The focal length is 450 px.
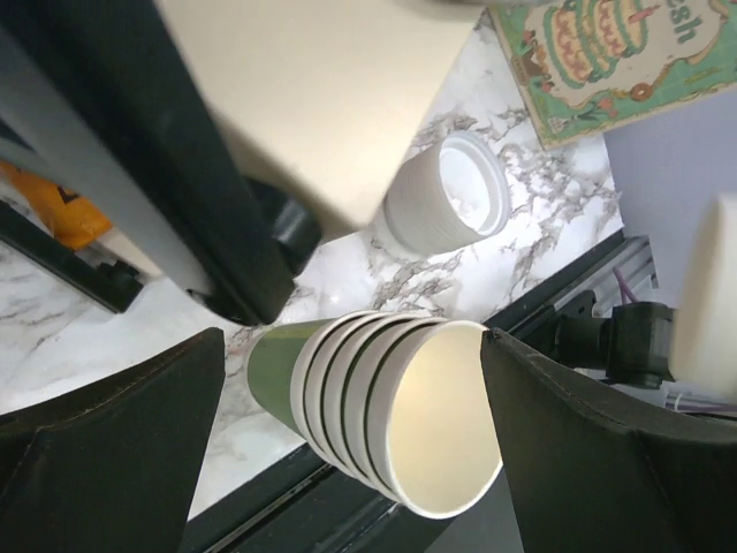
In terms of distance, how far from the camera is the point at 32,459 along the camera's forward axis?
65mm

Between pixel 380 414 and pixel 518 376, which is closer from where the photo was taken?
pixel 518 376

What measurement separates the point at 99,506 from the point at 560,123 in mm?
588

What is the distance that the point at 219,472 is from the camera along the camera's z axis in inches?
12.23

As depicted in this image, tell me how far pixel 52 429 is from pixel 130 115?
0.052 metres

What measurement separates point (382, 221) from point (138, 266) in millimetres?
213

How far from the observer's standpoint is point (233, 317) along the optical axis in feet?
0.328

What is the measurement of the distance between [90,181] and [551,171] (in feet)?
1.972

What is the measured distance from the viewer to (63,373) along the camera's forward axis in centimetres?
25.9

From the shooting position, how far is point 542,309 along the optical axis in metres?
0.558

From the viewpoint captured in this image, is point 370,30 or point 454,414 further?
point 454,414

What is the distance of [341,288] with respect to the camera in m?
0.378

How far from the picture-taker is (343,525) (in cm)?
37.0

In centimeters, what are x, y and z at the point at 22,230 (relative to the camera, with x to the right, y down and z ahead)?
(-15.0, -2.2, 19.1)

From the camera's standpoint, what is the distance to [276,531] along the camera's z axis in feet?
1.101

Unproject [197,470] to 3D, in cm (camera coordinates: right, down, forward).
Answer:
(-4.9, 5.3, 12.6)

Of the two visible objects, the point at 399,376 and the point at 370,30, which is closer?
the point at 370,30

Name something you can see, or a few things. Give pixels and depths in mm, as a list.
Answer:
- lidded cup (450,209): 349 mm
